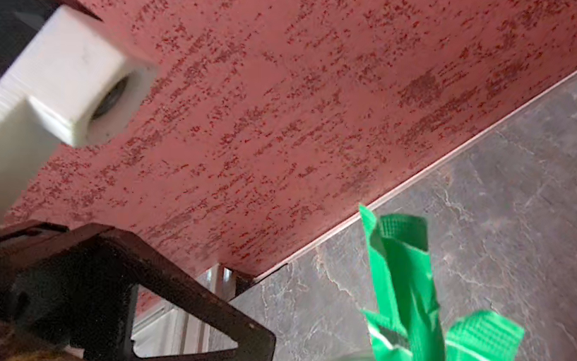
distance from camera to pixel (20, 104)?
It's about 150 millimetres away.
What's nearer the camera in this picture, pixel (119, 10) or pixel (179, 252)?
Pixel (119, 10).
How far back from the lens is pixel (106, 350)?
That's 210 millimetres.
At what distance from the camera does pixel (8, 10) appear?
About 150 millimetres.
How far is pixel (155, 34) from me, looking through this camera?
It's about 419 millimetres away.
